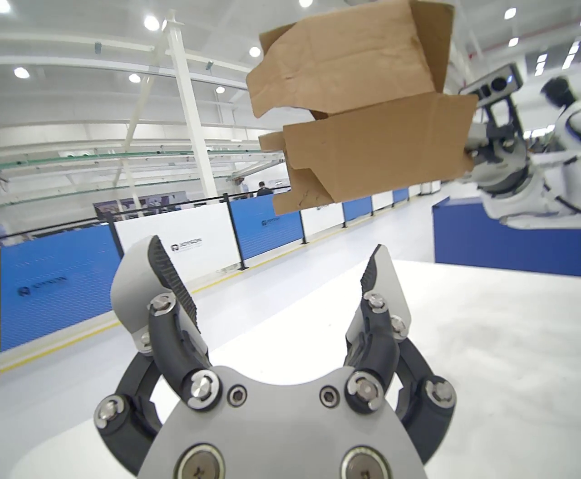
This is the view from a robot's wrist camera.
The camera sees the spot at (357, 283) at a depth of 25.7in.
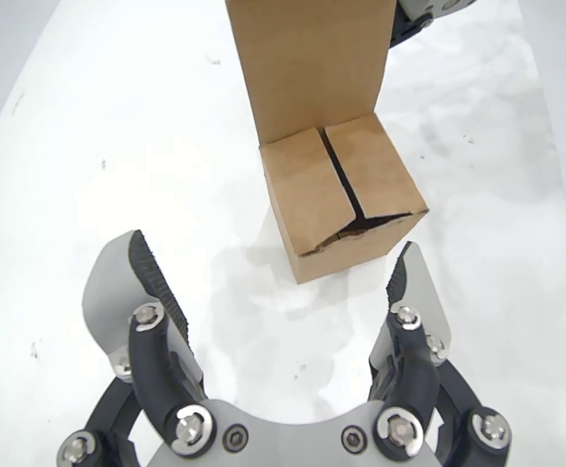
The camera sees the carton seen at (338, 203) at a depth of 6.1in.
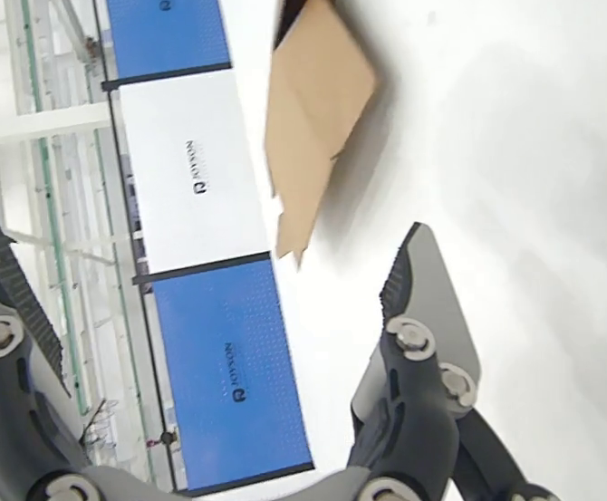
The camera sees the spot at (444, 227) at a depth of 6.7in.
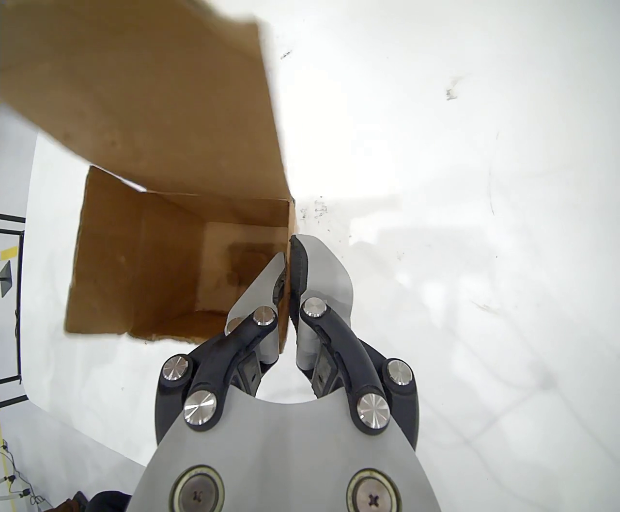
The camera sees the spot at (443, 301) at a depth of 6.4in.
